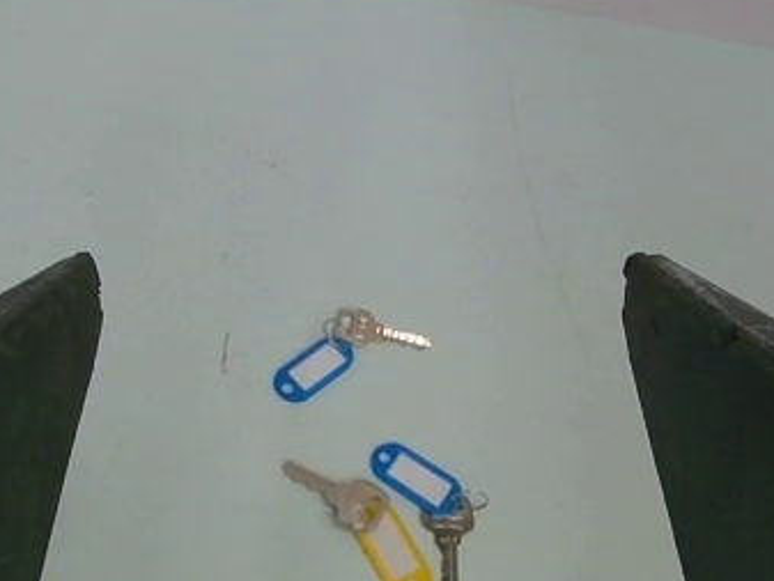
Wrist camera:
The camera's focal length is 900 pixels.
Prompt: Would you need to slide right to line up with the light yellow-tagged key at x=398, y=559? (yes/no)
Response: Yes

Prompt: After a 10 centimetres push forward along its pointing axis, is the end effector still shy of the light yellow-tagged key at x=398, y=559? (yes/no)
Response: No

